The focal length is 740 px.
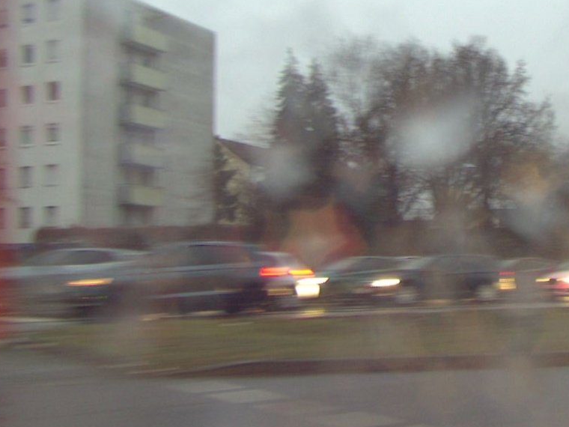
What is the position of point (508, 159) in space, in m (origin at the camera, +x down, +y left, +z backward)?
(-3.17, -13.50, -43.23)

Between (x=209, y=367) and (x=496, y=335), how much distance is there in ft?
13.7

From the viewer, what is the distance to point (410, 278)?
19993mm

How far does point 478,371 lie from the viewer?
28.0 ft

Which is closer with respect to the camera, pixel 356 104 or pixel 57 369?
pixel 57 369

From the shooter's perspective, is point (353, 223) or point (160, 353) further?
point (353, 223)

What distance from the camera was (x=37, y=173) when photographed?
177 ft

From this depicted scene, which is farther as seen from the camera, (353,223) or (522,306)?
(353,223)

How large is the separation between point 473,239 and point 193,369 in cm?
3839

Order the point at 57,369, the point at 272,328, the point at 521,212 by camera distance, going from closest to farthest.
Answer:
the point at 57,369 < the point at 272,328 < the point at 521,212

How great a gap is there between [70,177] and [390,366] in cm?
4639

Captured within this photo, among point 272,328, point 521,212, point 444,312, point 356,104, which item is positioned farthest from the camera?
point 521,212

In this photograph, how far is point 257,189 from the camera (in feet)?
134

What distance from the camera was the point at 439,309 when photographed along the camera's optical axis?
47.5 feet

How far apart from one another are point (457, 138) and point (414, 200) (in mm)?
8485

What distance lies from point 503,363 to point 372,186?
31180mm

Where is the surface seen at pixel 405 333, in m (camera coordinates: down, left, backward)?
(1.67, -1.75, -10.50)

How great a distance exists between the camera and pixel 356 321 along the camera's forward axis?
41.4ft

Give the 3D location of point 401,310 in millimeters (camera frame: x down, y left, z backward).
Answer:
(1823, -2302, -14218)

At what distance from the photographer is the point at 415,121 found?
4336 cm

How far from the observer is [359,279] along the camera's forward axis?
20458 millimetres

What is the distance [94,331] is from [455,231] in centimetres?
3678

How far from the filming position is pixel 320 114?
3687 cm
